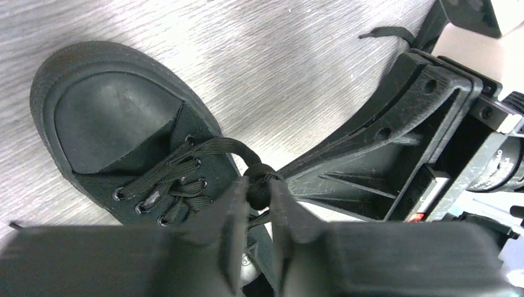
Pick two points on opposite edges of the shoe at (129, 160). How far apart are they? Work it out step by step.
Real size ≈ 8.3 cm
Edge pixels: (91, 199), (195, 94)
Apparent size = sqrt((195 - 91)^2 + (199 - 94)^2) = 148 px
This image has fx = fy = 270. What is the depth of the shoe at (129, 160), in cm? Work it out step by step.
Depth = focal length * real size / apparent size = 270 * 8.3 / 148 = 15.1 cm
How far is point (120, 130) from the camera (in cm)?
13.4
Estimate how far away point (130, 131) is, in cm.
13.7
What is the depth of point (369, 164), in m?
0.169
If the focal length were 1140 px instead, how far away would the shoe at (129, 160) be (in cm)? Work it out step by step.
Depth = focal length * real size / apparent size = 1140 * 8.3 / 148 = 63.9 cm
